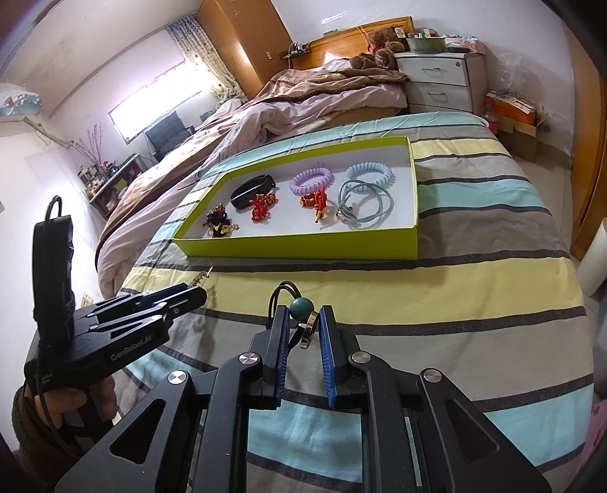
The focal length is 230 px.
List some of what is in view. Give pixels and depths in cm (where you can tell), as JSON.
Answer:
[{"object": "window", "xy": [151, 109]}, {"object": "hair clip", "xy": [201, 279], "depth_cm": 23.7}, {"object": "teal bead", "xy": [302, 305], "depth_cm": 11.6}]

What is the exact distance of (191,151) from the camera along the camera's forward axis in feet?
4.026

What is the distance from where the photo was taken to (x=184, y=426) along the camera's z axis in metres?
0.050

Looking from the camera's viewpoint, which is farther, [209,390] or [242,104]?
[242,104]

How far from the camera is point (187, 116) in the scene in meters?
2.254

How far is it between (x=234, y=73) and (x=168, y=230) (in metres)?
2.776

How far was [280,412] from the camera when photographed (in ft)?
0.398

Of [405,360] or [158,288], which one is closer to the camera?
[405,360]

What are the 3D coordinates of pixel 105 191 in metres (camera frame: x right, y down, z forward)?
(-2.226, -0.714, 1.880)

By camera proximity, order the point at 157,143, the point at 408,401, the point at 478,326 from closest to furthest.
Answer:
1. the point at 408,401
2. the point at 478,326
3. the point at 157,143

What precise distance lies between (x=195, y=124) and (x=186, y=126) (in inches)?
5.03

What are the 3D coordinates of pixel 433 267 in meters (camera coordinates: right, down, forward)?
(0.094, 0.010, 0.148)

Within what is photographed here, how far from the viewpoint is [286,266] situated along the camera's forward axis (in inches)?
8.09

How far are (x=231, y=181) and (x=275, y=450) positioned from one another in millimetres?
359

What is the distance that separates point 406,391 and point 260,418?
0.104m

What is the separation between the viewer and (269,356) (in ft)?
0.266

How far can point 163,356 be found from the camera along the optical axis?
0.187 meters

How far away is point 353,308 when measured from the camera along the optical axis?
6.13 inches
